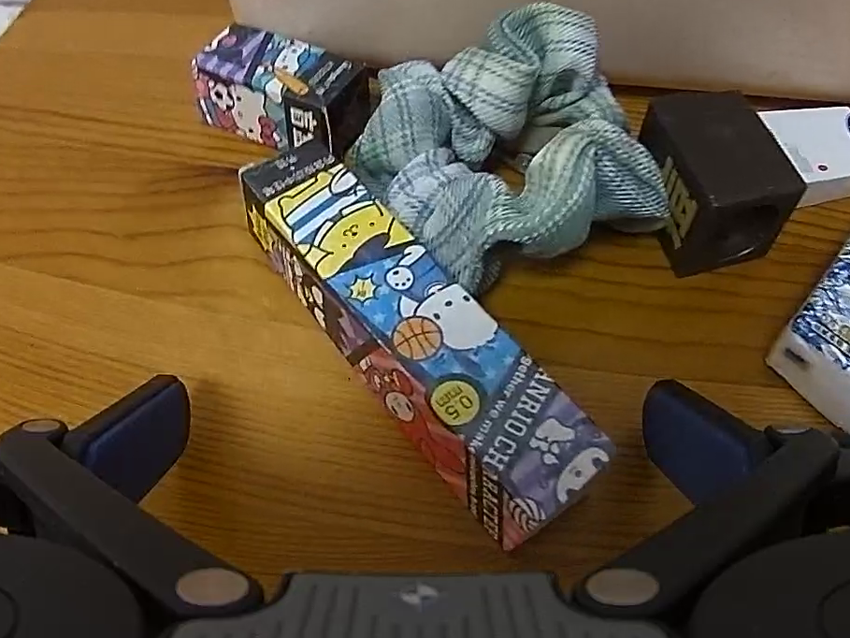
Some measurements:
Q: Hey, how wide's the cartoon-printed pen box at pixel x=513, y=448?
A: 0.031 meters
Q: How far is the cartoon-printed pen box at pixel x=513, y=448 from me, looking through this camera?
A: 0.131 meters
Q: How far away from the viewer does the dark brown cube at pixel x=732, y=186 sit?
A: 0.164 meters
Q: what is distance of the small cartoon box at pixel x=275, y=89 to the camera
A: 0.195 meters
